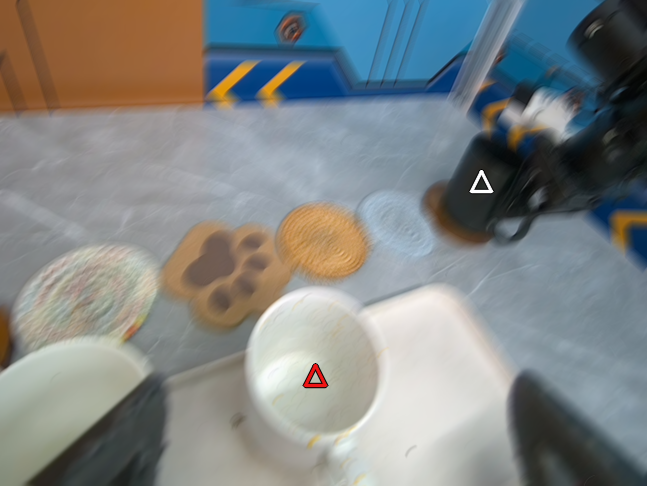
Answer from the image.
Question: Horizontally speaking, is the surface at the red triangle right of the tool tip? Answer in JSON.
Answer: {"result": false}

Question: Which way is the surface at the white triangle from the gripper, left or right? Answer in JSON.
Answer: {"result": "right"}

